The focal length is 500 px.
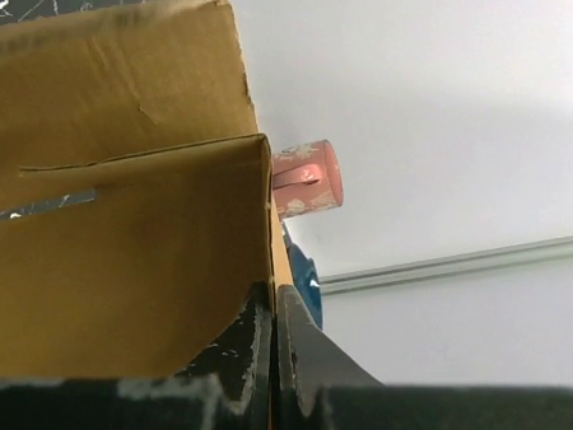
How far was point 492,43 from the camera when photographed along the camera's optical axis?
24.59 inches

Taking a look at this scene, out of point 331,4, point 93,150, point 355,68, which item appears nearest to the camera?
point 93,150

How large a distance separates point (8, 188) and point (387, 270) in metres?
0.77

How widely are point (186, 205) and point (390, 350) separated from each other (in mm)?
646

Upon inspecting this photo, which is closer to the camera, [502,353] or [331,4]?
[331,4]

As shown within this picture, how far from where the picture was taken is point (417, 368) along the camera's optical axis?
0.72 m

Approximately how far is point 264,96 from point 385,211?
27.2cm

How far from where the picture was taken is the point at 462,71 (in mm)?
651

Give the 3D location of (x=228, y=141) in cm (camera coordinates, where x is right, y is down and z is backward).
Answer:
(-1.9, -2.4, -16.4)

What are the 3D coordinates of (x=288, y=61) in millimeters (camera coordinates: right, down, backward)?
(2, -204, -667)

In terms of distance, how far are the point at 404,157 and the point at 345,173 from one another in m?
0.09

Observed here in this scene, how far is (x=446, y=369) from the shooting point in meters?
0.70

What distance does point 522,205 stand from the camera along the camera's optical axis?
77.4 cm

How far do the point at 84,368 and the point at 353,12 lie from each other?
55.8 centimetres

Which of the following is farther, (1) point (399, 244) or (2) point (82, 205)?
(1) point (399, 244)

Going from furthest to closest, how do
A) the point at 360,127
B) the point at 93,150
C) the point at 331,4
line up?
the point at 360,127 → the point at 331,4 → the point at 93,150

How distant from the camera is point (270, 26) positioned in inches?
25.16

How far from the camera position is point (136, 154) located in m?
0.17

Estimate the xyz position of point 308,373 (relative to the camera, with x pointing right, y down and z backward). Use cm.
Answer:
(0.4, 2.6, -8.0)

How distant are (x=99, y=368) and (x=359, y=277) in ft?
2.43

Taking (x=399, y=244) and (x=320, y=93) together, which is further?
(x=399, y=244)

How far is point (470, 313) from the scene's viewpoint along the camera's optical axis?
77.2cm

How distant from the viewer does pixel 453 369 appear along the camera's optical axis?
70.2cm
